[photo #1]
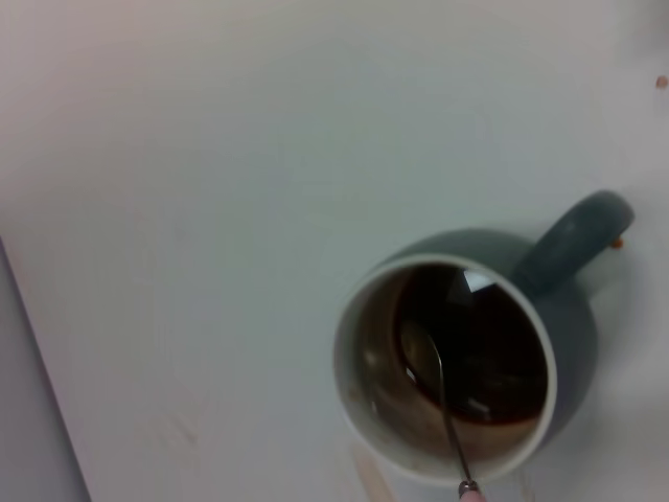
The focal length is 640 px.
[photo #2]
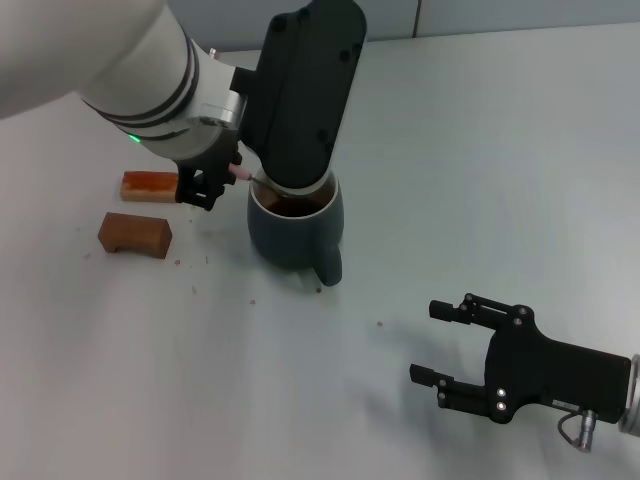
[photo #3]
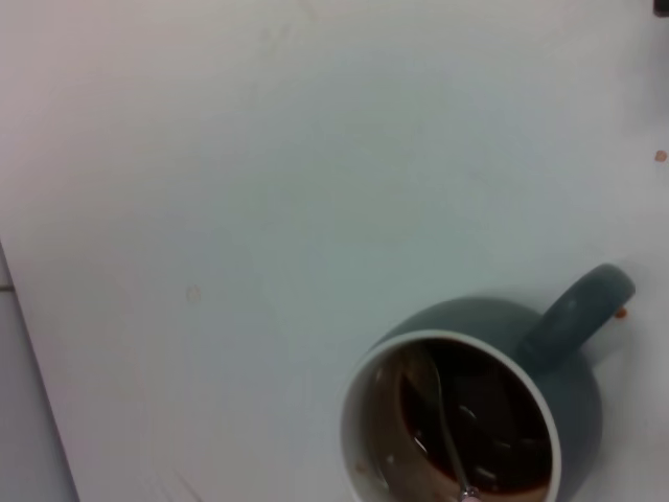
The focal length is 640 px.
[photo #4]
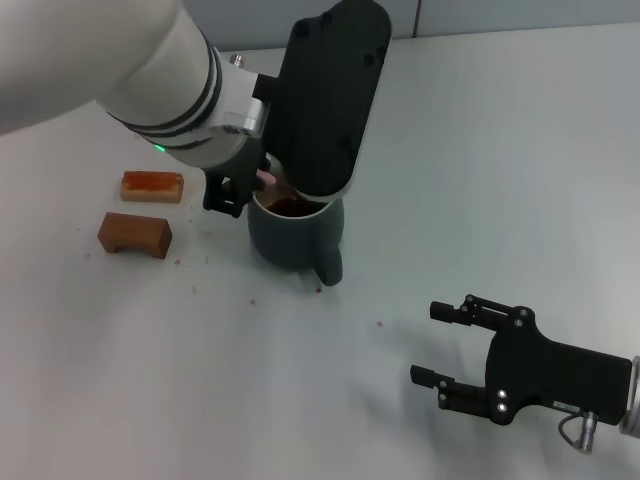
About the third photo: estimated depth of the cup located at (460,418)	0.288 metres
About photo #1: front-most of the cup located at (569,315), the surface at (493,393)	The cup located at (569,315)
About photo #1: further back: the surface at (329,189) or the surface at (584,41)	The surface at (329,189)
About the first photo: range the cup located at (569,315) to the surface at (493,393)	0.065 metres
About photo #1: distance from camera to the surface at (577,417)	0.273 metres
